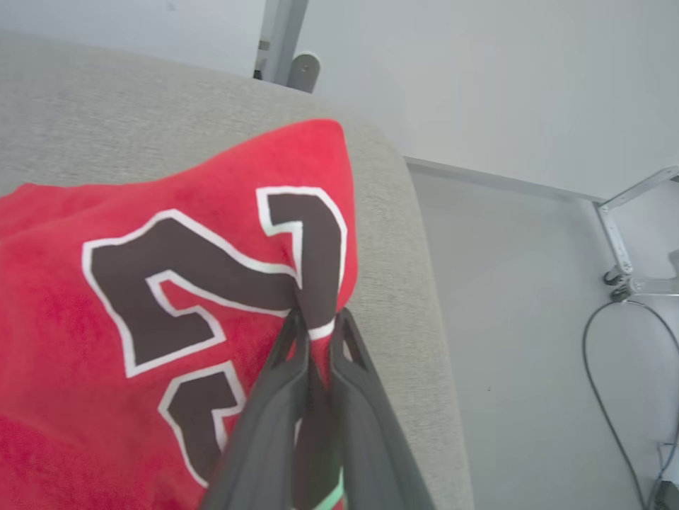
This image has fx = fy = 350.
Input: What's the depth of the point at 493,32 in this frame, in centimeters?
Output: 56.2 centimeters
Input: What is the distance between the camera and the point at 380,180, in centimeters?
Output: 33.7 centimeters
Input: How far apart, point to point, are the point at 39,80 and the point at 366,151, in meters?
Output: 0.272 meters
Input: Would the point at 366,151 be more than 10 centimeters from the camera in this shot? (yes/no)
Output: yes
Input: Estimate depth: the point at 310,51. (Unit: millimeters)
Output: 538 millimeters
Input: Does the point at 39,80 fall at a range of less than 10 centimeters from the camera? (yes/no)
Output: no
